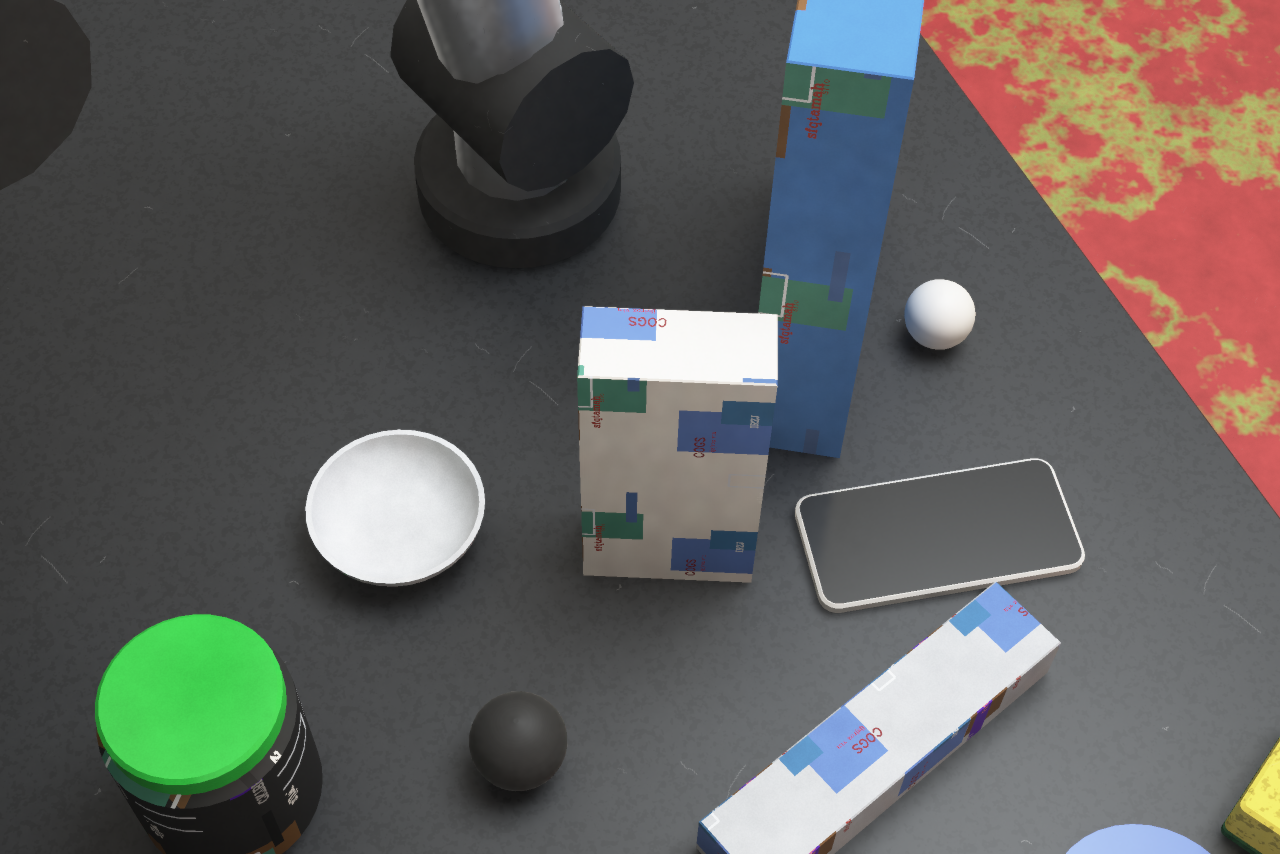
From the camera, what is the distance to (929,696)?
2.865ft

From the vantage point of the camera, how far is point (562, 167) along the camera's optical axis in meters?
1.010

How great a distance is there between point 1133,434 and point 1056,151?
1324 millimetres

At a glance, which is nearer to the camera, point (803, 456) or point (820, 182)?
point (820, 182)

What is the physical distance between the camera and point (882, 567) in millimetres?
944

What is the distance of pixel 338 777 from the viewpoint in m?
0.885

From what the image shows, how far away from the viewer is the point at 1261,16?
2.389m

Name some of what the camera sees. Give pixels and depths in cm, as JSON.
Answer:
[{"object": "bowl", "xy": [395, 507], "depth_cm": 96.5}, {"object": "ball", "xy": [939, 314], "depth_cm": 100.1}]

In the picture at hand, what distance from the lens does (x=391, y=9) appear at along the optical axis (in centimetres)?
117.7

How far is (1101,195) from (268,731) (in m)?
1.663

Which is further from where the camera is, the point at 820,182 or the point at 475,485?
the point at 475,485

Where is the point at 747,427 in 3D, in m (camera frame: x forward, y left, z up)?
(0.822, -0.049, 0.000)

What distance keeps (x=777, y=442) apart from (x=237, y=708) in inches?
13.49

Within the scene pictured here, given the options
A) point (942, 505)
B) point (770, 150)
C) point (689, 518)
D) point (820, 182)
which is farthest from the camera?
point (770, 150)

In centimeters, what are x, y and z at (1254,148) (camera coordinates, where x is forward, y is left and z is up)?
(226.0, -77.4, 35.1)

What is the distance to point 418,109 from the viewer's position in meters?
1.129

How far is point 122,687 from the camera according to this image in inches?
31.09

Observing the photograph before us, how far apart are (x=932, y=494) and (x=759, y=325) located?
0.677 ft
